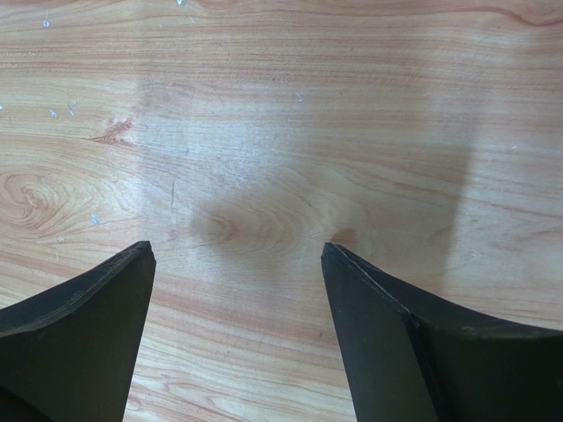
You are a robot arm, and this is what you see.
Question: Report the depth value at the tabletop @ (242, 105).
Answer: 5.9 in

Question: How far away from the viewer does the point at (251, 394) sit?
Answer: 7.1 in

Question: the depth at the point at (4, 105)?
Answer: 7.0 in

Question: Quick check: how far is the tabletop @ (242, 105) from the point at (263, 145)?
Answer: 0.7 in

Question: camera to the point at (464, 334) distance pls
Answer: 2.5 in

Question: Am I right that the point at (263, 145) is closer to the camera than the point at (127, 287), or not? Yes or no?
Answer: no

Question: Distance of the point at (397, 353) from camera < 1 in? Yes or no?
Answer: no

